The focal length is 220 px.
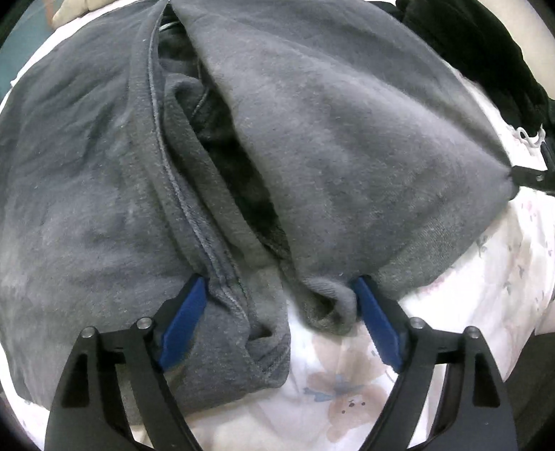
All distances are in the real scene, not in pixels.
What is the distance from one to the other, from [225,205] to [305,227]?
4.0cm

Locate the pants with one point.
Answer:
[314,141]

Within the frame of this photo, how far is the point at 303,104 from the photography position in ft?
0.282

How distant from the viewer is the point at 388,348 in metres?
0.063

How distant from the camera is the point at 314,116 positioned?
0.086 m

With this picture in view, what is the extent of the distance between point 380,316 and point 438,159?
0.260 ft

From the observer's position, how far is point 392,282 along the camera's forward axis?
101 millimetres

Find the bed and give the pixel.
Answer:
(486, 295)

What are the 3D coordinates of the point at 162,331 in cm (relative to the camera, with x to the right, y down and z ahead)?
(-4.0, 3.7, 6.2)

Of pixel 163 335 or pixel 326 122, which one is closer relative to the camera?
pixel 163 335

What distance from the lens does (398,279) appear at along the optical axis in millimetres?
101

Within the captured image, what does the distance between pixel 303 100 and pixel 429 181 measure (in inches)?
2.84

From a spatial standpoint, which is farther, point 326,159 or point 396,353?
point 326,159

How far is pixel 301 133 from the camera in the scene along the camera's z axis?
87 mm

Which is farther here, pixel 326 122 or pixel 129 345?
pixel 326 122

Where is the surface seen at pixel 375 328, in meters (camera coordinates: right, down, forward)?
(0.040, 0.042, 0.077)

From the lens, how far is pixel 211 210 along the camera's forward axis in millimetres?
104

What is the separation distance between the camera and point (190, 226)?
95mm
